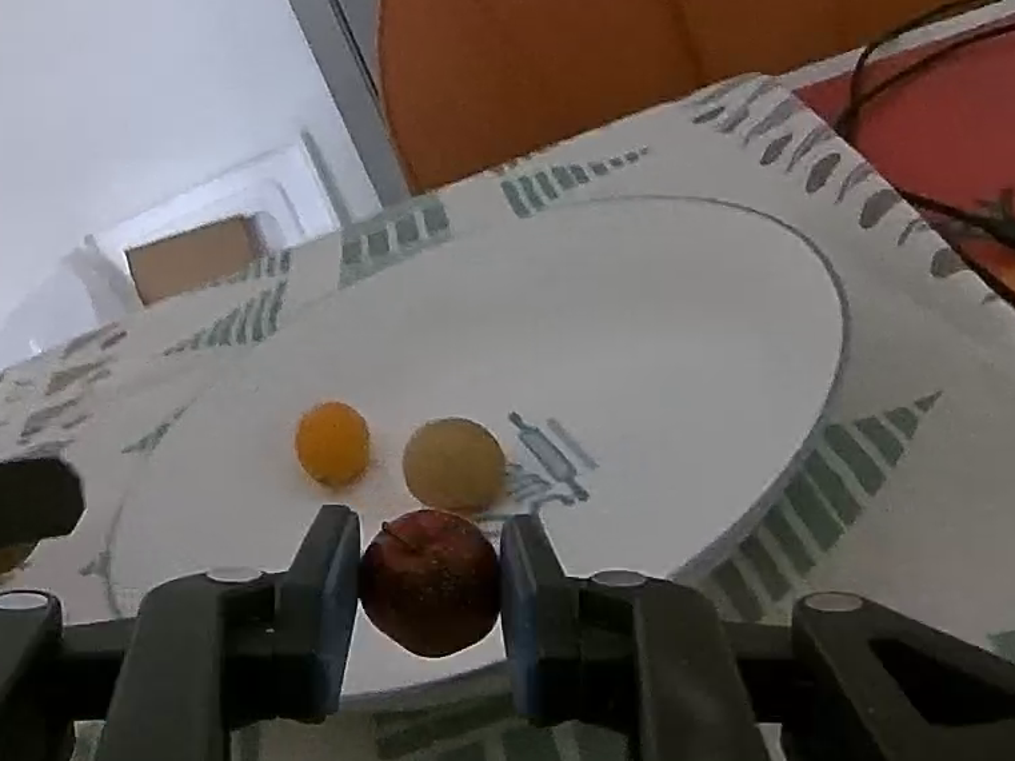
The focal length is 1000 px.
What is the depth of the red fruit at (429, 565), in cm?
12.9
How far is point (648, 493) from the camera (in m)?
0.25
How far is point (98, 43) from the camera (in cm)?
168.8
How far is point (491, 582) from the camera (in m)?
0.12
